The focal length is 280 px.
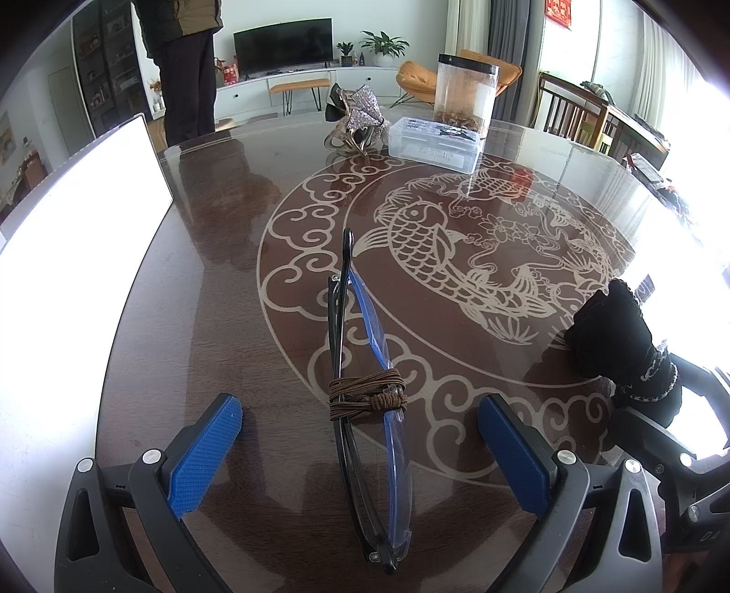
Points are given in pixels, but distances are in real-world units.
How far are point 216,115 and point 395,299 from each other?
274.6cm

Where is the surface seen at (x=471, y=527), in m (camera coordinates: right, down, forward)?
(0.047, 0.088, 0.085)

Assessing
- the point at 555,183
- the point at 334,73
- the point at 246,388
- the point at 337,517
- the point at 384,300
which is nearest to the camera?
the point at 337,517

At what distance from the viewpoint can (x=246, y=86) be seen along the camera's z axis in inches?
65.44

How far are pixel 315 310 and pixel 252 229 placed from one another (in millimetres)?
92

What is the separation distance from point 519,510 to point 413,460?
57mm

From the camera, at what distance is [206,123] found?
0.86 meters

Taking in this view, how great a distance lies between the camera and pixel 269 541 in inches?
3.30

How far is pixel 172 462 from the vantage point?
63mm

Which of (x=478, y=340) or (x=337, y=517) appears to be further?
(x=478, y=340)

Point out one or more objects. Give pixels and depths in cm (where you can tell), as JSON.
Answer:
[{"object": "tall jar", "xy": [466, 91], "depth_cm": 25.7}, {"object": "glass-topped worktop", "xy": [219, 274]}, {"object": "brown cord", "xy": [367, 395]}, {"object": "clear lidded plastic box", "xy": [436, 142]}]

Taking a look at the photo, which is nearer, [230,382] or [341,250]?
[230,382]

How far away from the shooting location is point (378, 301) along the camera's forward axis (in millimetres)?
150

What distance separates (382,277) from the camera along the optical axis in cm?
16.0

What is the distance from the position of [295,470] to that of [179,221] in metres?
0.22

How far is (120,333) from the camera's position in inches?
5.50

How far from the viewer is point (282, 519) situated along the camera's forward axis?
0.09m

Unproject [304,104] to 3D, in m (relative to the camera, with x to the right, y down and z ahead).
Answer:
(-0.452, -1.772, 1.868)
